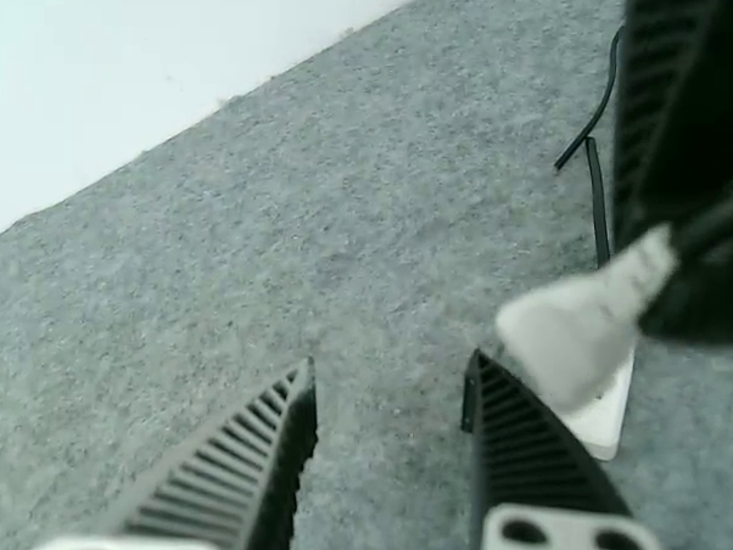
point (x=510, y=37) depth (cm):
40.5
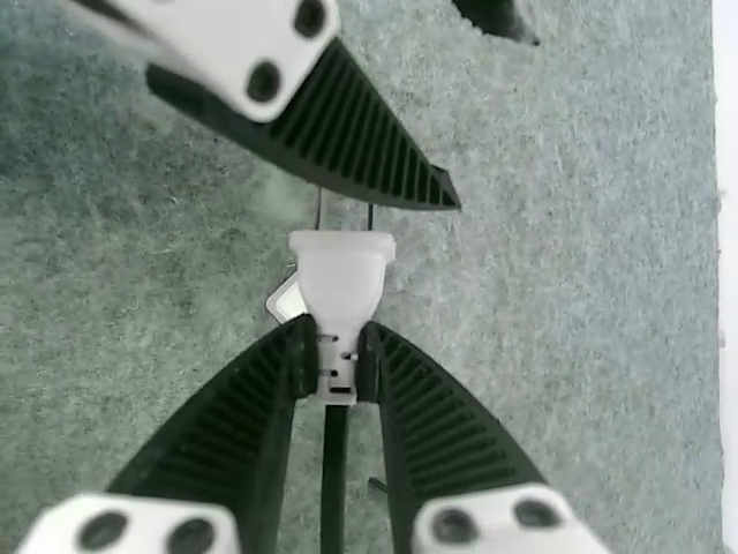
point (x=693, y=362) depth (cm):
44.0
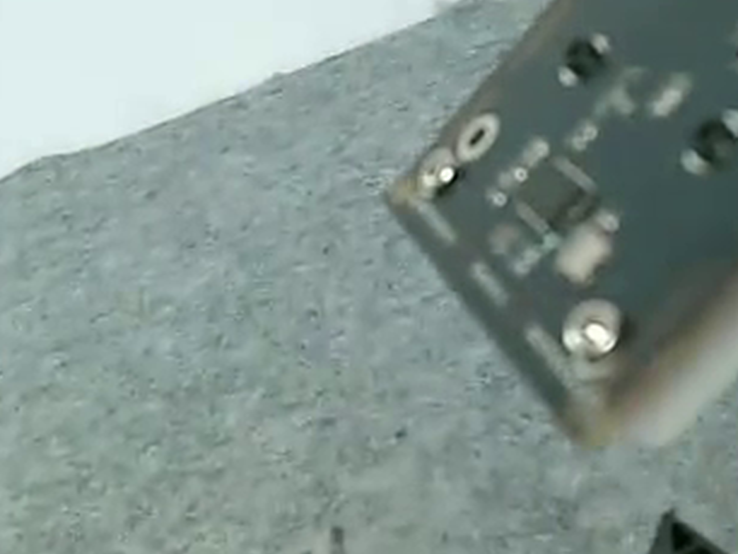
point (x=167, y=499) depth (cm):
31.3
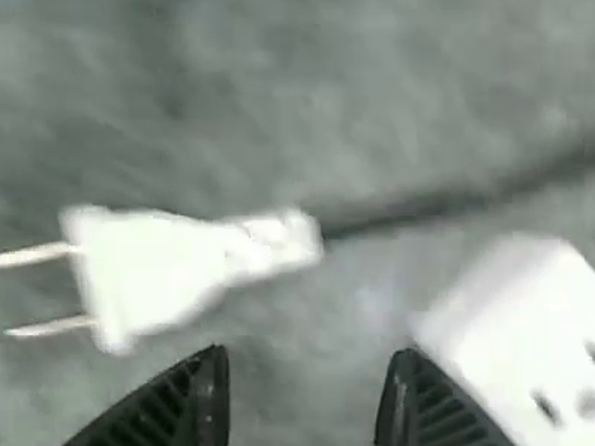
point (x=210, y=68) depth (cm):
11.5
